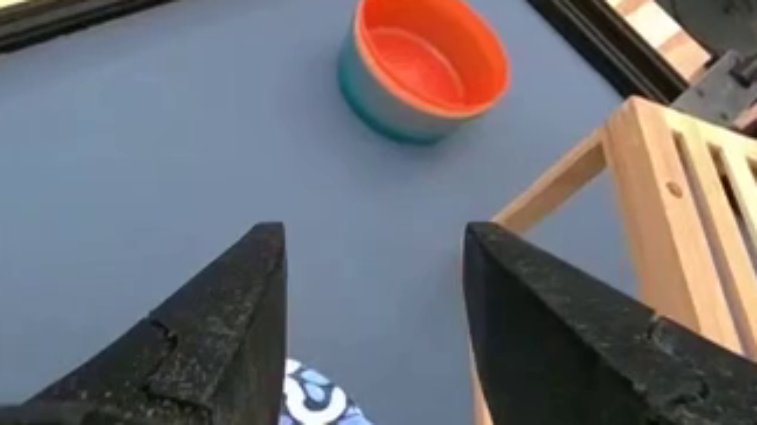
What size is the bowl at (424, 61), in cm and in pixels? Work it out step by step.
True span ≈ 11.6 cm
Opposite edges: (357, 5), (471, 119)
Span in pixels = √((471 − 357)² + (119 − 5)²) = 161 px
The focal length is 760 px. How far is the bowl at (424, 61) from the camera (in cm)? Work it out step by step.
Depth = focal length × true span ÷ span in pixels = 760 × 11.6 ÷ 161 = 54.8 cm
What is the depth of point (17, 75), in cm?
45.5
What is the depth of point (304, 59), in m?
0.563
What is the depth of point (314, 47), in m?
0.575
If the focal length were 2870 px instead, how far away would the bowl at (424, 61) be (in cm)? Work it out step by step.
Depth = focal length × true span ÷ span in pixels = 2870 × 11.6 ÷ 161 = 206.8 cm
